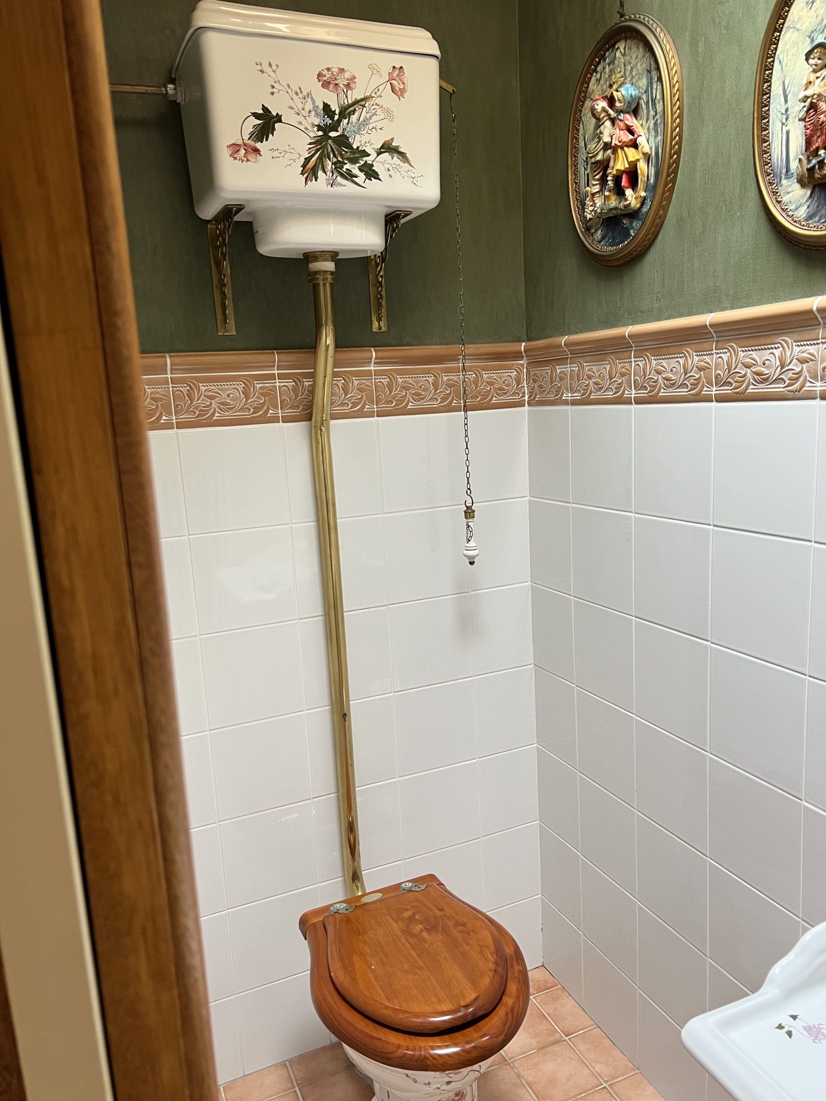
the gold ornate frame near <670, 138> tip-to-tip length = 0.39 m.
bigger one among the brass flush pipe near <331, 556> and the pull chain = The brass flush pipe.
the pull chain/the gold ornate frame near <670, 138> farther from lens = The pull chain.
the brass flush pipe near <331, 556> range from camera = 2.01 m.
